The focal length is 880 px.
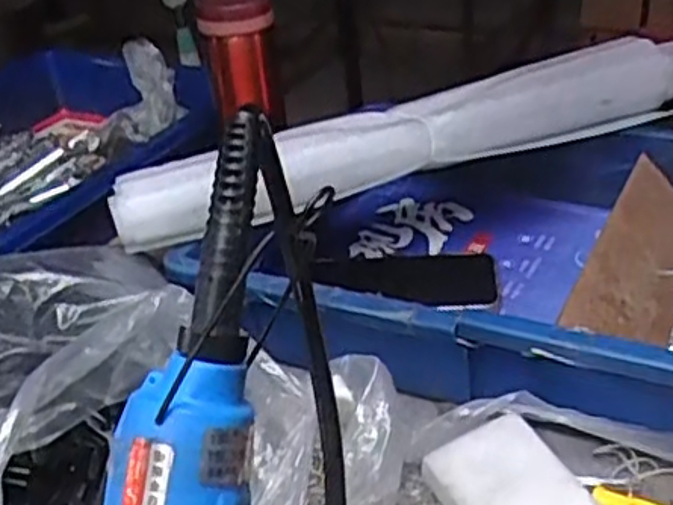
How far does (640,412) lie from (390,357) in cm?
14.1

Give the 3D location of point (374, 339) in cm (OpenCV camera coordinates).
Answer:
(2.2, 5.0, 49.9)

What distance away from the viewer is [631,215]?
575mm

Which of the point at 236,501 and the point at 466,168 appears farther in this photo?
the point at 466,168

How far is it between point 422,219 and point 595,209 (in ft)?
0.444

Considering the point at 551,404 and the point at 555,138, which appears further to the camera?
the point at 555,138

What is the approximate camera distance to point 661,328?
528mm

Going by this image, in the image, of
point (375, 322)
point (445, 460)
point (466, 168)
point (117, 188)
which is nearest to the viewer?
point (445, 460)

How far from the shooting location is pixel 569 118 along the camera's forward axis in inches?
24.16

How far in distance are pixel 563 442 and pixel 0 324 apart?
31.0cm

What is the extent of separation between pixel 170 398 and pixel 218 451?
1.8 cm

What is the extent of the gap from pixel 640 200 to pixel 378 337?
0.726ft

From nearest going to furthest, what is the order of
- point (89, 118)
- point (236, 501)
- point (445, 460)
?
point (236, 501)
point (445, 460)
point (89, 118)

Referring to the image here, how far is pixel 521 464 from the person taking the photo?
44.2 cm

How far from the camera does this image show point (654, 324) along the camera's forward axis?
0.528 m

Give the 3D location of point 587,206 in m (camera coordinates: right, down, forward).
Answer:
(0.194, -0.036, 0.673)

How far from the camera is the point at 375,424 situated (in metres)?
0.431

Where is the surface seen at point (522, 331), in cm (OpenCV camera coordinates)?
(9.7, 4.1, 45.2)

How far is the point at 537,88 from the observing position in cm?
59.5

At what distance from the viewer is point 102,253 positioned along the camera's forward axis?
55.1 cm

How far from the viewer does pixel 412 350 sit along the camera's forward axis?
49.2cm

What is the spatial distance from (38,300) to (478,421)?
0.241 m

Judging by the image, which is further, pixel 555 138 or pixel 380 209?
pixel 380 209
